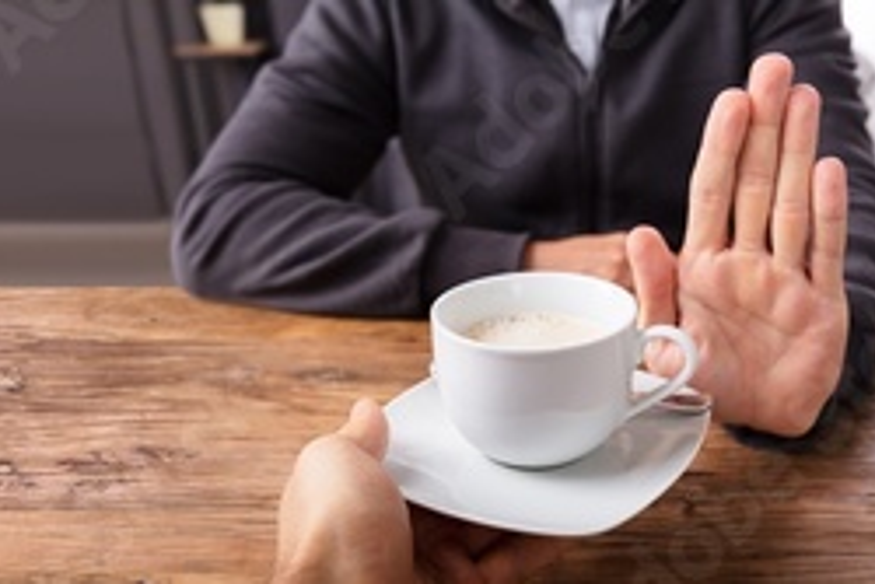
Seen from the camera, the white saucer at <537, 491> lies at a depth of 105 cm.
From the white saucer at <537, 491> to the white coffee cup at <544, 372> it is 6 cm.
The white coffee cup at <544, 372> measures 9 cm across.
At its longest, the white saucer at <537, 491> measures roughly 14 cm.
